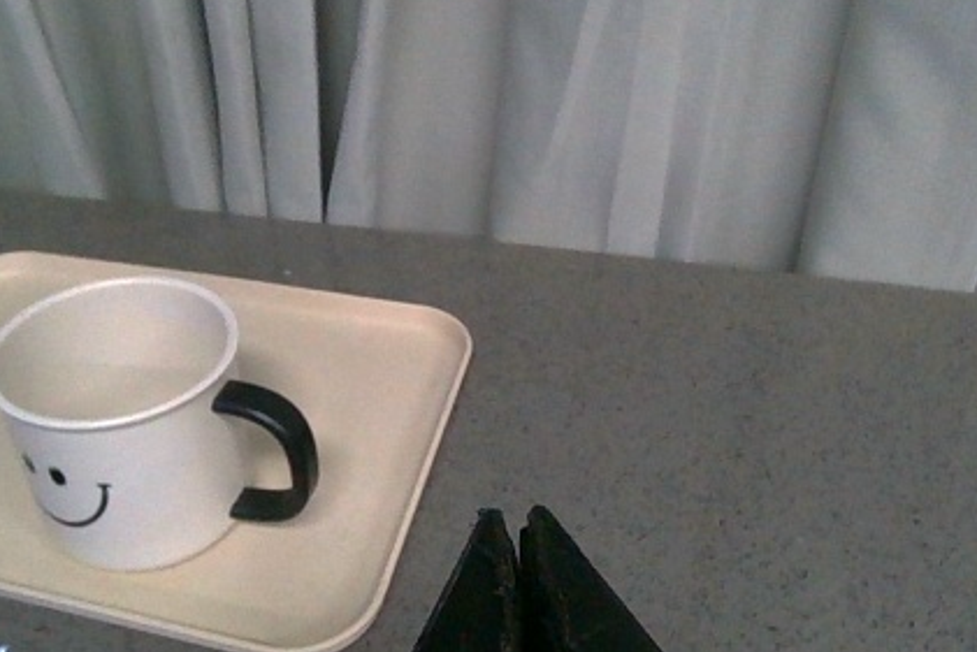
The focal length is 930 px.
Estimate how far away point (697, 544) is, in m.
0.386
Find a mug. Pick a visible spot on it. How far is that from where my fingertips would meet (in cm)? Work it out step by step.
Where the fingertips would meet: pixel (514, 536), depth: about 10.0 cm
Mug: pixel (112, 386), depth: about 39.3 cm
Ahead = object depth - fingertip depth = 39.3 - 10.0 = 29.3 cm
Right of the fingertips: about -14.8 cm
Down from the fingertips: about 0.2 cm
Total distance = sqrt(ahead^2 + right^2 + down^2) = sqrt(29.3^2 + (-14.8)^2 + 0.2^2) = 32.8 cm
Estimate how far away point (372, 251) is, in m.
0.595
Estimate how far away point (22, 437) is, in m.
0.324
